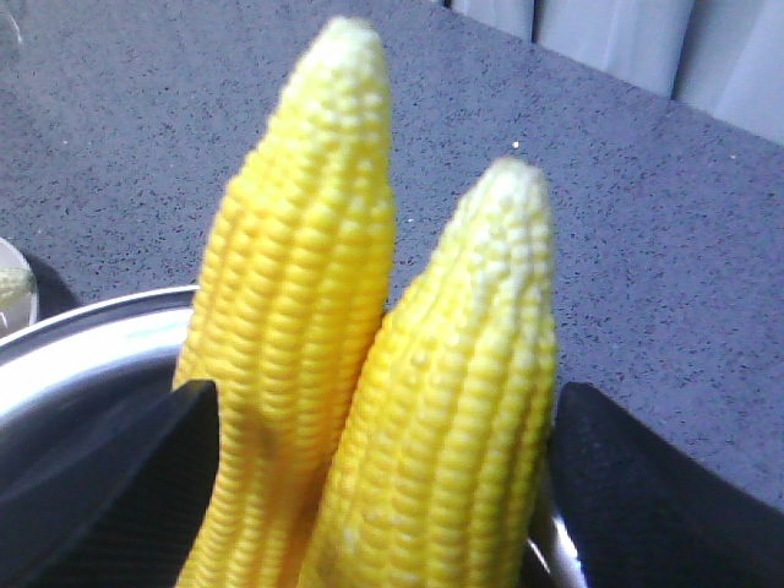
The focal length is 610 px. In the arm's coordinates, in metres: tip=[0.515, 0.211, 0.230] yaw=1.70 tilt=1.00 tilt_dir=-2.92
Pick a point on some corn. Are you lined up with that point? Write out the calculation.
Corn: at (298, 263)
Where the gripper would land if it went straight down: (393, 426)
Offset right in the picture ≈ -0.014 m
Offset up in the picture ≈ 0.023 m
Picture right, in the arm's axes = (cos(yaw), sin(yaw)) = (cos(1.70), sin(1.70)) = (-0.129, 0.992)
Picture up, in the arm's axes = (-sin(yaw), cos(yaw)) = (-0.992, -0.129)
Move = offset right * picture right + offset up * picture up = -0.014 * (-0.129, 0.992) + 0.023 * (-0.992, -0.129) = (-0.021, -0.017) m
New position = tip + move = (0.515, 0.211) + (-0.021, -0.017) = (0.494, 0.194) m
Length of the move = sqrt((-0.021)^2 + (-0.017)^2) = 0.027 m
Lined up (within 0.02 m)? 0.027 >= 0.02, so no
